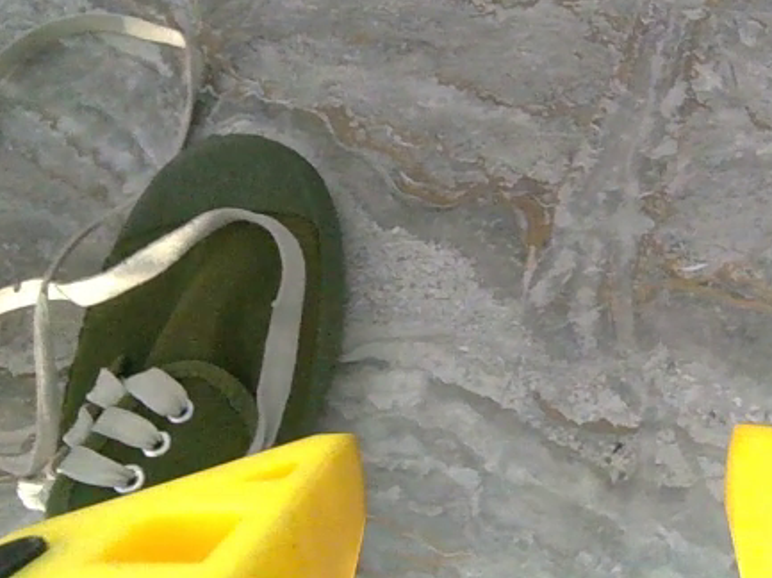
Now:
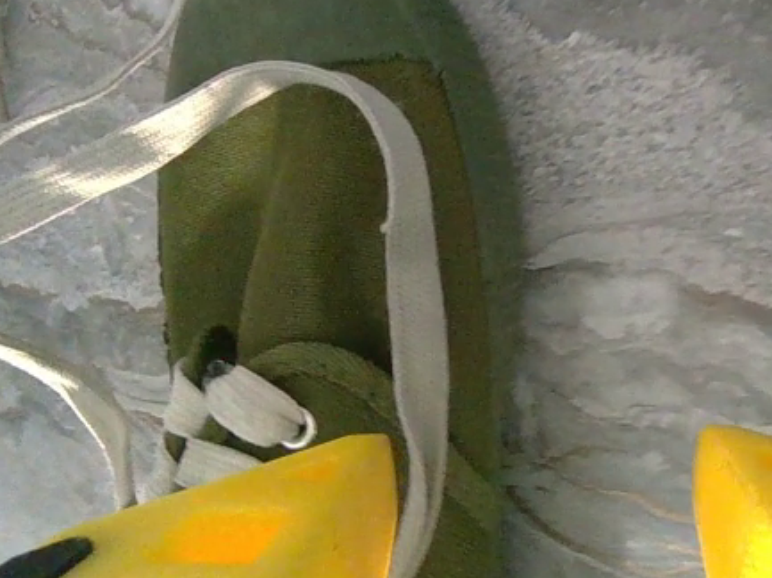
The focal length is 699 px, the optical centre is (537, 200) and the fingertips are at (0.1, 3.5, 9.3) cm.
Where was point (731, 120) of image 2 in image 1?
[472, 286]
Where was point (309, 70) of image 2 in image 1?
[248, 213]
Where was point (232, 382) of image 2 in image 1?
[148, 375]
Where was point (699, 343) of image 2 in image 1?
[434, 414]
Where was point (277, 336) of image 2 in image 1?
[181, 356]
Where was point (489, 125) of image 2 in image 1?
[338, 267]
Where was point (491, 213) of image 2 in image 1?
[327, 314]
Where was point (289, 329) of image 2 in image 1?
[190, 354]
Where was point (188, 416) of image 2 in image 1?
[108, 394]
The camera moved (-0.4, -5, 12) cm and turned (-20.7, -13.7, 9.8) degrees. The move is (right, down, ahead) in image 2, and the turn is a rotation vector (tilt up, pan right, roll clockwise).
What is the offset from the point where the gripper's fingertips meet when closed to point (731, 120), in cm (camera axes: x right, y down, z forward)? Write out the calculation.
Same point in image 1: (472, 286)
Lens distortion: small
Without the rotation = (472, 286) rotated by (20.7, 13.7, -9.8) degrees = (635, 25)
Parallax in x = 635 − 731 = -96 px
Pixels from centre = 635 − 537 = 98 px
Depth = (focal length × move right − pixels from centre × move ahead) ÷ parallax = (699 × (-0.4) − 98 × 12) ÷ (-96) = (-279.6 − 1176) ÷ (-96) = -1455.6 ÷ (-96) = 15.2 cm
Right of the camera = (x − centre x) × depth ÷ focal length = (731 − 537) × 15.2 ÷ 699 = 4.2 cm
Down from the camera = (y − centre y) × depth ÷ focal length = (120 − 200) × 15.2 ÷ 699 = -1.7 cm
From the fingertips = (right, down, depth) − fingertips = (4.2, -1.7, 15.2) − (0.1, 3.5, 9.3) = (4.1, -5.2, 5.9) cm
Between the fingers? no
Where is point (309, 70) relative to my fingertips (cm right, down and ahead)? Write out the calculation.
Same point in image 1: (248, 213)
Lens distortion: small
Without the rotation = (248, 213) rotated by (20.7, 13.7, -9.8) degrees = (406, -6)
Parallax in x = 406 − 309 = 97 px
Pixels from centre = 406 − 537 = -131 px
Depth = (focal length × move right − pixels from centre × move ahead) ÷ parallax = (699 × (-0.4) − (-131) × 12) ÷ 97 = (-279.6 − (-1572)) ÷ 97 = 1292.4 ÷ 97 = 13.3 cm
Right of the camera = (x − centre x) × depth ÷ focal length = (309 − 537) × 13.3 ÷ 699 = -4.3 cm
Down from the camera = (y − centre y) × depth ÷ focal length = (70 − 200) × 13.3 ÷ 699 = -2.5 cm
From the fingertips = (right, down, depth) − fingertips = (-4.3, -2.5, 13.3) − (0.1, 3.5, 9.3) = (-4.4, -6.0, 4.0) cm
Between the fingers? no
